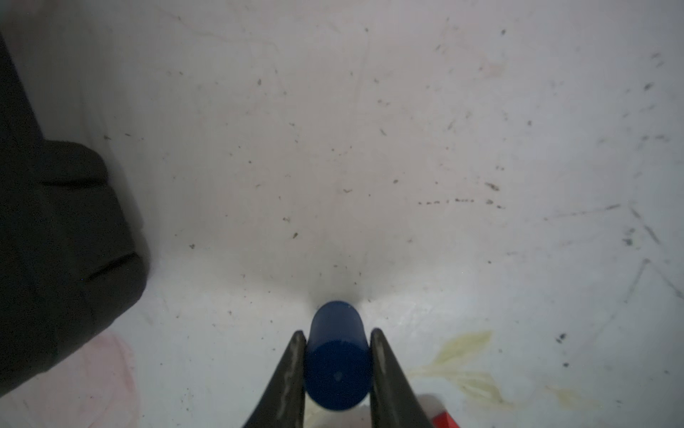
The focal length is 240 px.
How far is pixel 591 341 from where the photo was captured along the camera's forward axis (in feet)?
0.349

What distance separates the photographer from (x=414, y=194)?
0.100m

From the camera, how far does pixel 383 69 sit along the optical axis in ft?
0.300

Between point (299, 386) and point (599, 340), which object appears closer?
point (299, 386)

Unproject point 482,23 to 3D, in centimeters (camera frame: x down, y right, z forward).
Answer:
(-6.2, 5.2, 8.6)

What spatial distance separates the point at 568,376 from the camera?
0.111 metres

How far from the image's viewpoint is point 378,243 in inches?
4.15

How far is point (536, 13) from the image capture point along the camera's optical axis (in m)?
0.084

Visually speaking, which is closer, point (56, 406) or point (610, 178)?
point (610, 178)

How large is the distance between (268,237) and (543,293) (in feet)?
0.402

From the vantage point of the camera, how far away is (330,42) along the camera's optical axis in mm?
91

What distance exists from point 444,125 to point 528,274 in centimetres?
7.0

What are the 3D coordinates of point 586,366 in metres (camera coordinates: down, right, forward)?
(0.067, 0.113, 0.109)

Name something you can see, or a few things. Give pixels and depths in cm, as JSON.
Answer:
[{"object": "dark blue cap", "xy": [336, 356], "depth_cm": 7.8}]

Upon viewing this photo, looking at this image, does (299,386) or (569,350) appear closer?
(299,386)

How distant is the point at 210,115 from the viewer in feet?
0.329

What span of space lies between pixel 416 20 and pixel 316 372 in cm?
12.0
